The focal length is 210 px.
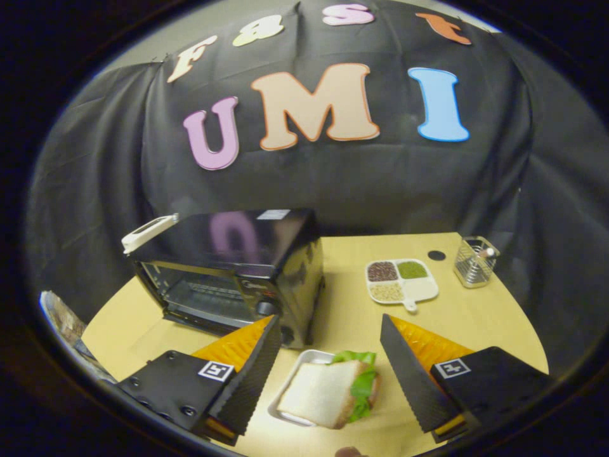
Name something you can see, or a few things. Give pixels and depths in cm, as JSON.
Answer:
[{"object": "white tray", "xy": [316, 357], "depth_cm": 25.1}, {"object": "tan table", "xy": [482, 317], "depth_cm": 23.9}]

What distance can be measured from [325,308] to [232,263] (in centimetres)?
22.2

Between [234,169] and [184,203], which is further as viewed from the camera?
[184,203]

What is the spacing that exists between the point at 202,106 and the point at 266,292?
0.81 m

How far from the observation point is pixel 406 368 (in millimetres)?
72

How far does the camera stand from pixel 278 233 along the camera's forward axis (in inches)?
11.66

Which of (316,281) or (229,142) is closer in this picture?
(316,281)

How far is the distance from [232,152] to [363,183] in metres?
0.47

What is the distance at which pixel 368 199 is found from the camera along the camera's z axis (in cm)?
61.1

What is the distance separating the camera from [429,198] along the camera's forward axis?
55.0 centimetres

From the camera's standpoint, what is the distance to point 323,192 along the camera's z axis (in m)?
0.64

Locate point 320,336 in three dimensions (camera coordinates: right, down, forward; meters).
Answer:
(0.021, 0.209, 0.306)

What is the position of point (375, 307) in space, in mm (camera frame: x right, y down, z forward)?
(129, 169, 344)

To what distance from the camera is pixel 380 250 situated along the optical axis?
0.52 metres

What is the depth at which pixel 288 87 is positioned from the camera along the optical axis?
1.607 ft

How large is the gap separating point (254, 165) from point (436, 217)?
633 mm

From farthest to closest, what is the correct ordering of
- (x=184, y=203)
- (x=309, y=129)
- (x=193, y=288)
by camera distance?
(x=184, y=203) > (x=309, y=129) > (x=193, y=288)

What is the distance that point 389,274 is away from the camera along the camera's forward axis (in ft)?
1.34
